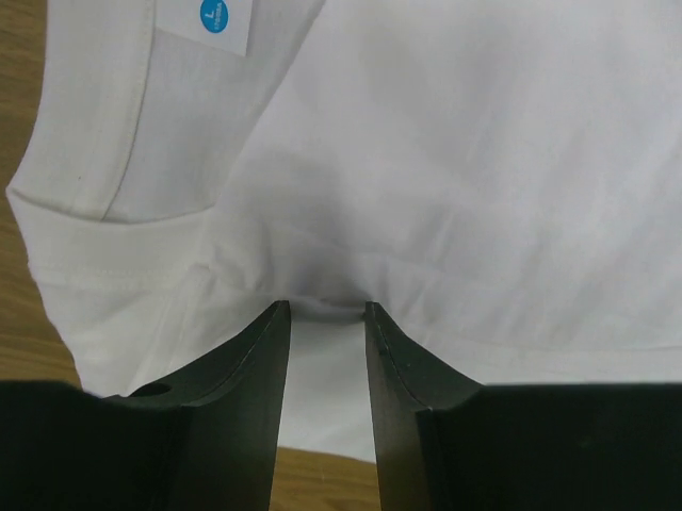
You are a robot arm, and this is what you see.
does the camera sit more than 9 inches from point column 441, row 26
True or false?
False.

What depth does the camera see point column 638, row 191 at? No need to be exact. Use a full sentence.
Point column 638, row 191 sits 5 inches from the camera.

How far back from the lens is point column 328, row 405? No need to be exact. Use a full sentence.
The camera sees point column 328, row 405 at a depth of 7 inches.

